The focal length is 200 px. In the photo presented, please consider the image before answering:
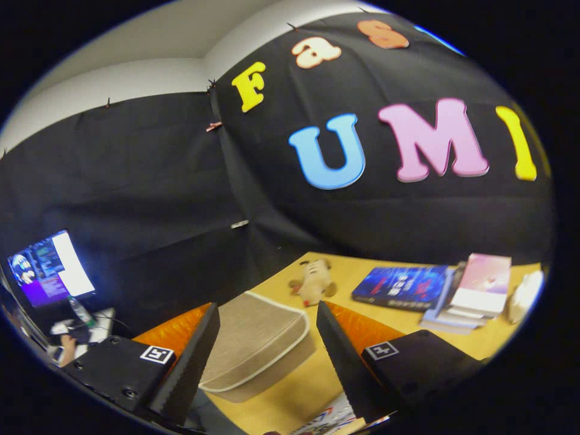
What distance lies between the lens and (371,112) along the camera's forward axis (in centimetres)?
59.9

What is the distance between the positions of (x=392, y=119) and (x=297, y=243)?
0.912 m

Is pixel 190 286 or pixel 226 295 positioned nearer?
pixel 190 286

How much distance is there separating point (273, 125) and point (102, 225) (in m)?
1.082

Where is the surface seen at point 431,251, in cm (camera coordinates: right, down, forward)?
(56.9, 14.3, 63.5)

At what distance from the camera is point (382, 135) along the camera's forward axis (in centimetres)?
61.7

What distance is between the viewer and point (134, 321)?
686 mm

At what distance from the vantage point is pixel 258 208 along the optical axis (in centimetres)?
122.9

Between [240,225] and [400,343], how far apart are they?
1.204 meters

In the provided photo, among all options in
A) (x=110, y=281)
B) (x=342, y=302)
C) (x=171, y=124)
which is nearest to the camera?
(x=342, y=302)

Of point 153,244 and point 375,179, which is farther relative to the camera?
point 153,244

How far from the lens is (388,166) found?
654mm

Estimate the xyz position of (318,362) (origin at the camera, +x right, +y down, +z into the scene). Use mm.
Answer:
(80, 389, 342)

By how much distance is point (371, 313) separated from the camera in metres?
0.473

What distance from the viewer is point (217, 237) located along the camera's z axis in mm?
1111

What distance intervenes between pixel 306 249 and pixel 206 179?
2.528 ft

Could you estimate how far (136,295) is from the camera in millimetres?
737
